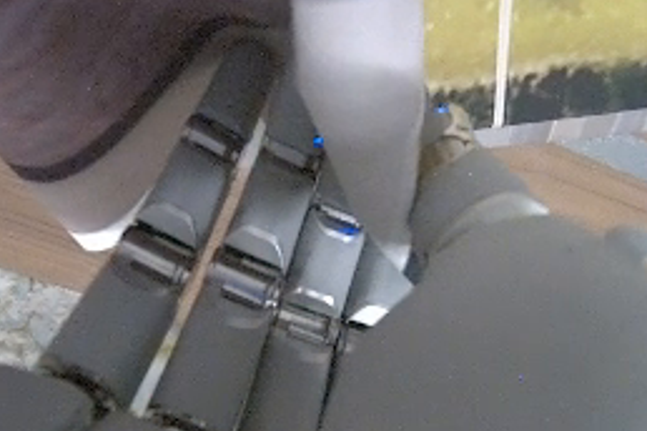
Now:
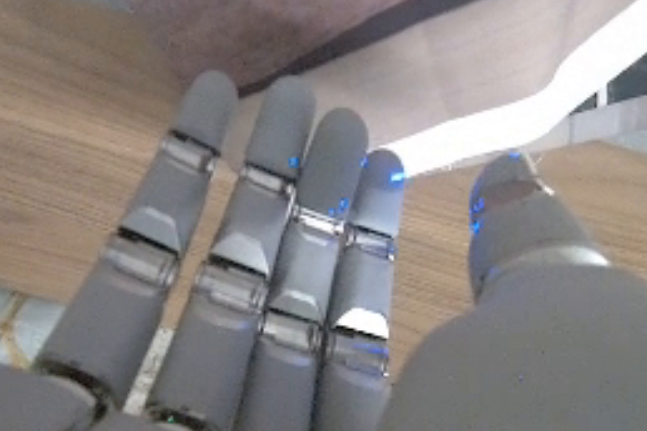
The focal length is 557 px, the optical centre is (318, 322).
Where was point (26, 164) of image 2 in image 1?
out of view
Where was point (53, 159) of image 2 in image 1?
out of view
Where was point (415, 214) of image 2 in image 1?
hidden
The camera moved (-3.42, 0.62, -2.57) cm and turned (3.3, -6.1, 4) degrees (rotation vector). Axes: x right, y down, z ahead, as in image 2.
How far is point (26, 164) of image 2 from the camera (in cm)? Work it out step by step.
Same point in image 1: out of view, so can't triangulate
Depth by eye ≈ 37.8 cm
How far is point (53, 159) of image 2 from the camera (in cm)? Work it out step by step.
Same point in image 1: out of view, so can't triangulate
Depth by eye ≈ 37.1 cm
